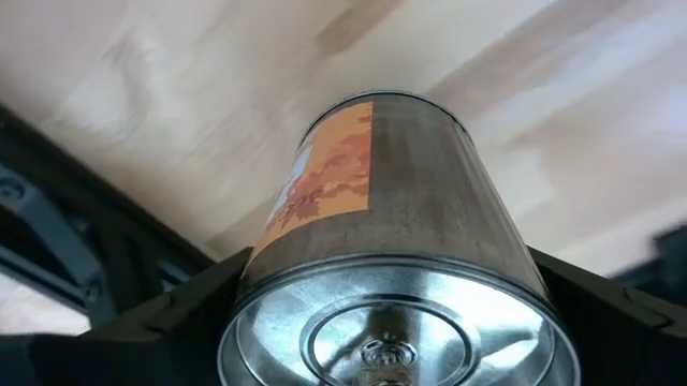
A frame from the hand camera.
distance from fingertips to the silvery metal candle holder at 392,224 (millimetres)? about 45 millimetres
